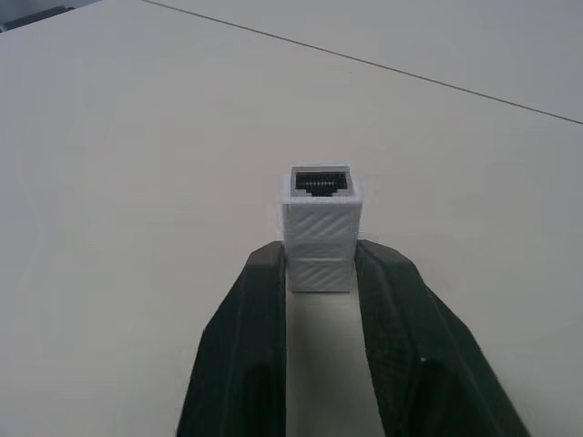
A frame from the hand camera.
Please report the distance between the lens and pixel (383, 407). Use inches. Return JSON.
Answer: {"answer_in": 2.7}
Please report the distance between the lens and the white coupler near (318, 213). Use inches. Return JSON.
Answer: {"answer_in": 3.5}
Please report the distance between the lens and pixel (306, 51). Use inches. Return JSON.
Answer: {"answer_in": 10.0}
